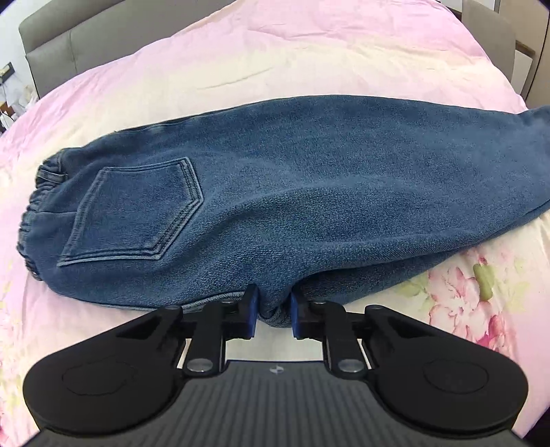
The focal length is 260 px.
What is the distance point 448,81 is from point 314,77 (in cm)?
31.0

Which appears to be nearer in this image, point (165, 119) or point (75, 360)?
point (75, 360)

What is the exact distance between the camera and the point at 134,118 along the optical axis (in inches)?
14.90

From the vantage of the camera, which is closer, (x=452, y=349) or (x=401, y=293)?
(x=452, y=349)

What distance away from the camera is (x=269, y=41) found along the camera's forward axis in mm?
484

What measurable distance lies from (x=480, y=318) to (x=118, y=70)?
899 mm

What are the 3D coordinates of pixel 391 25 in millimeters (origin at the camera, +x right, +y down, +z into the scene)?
(350, -600, 507)

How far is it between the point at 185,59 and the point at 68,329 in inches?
23.19

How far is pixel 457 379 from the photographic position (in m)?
0.045

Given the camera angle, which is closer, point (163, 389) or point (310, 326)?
point (163, 389)

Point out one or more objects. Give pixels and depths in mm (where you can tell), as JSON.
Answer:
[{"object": "pink floral bedspread", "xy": [309, 58], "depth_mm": 421}, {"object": "grey headboard", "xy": [52, 52]}, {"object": "blue denim pants", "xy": [292, 193]}]

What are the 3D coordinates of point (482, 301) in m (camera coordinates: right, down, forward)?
(0.188, 0.064, 0.163)

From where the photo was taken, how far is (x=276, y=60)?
1.399 ft

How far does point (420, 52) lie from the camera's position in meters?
0.461

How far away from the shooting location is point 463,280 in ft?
0.581

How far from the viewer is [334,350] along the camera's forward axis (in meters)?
0.068

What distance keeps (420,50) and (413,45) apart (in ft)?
0.094

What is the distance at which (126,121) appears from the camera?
1.245ft
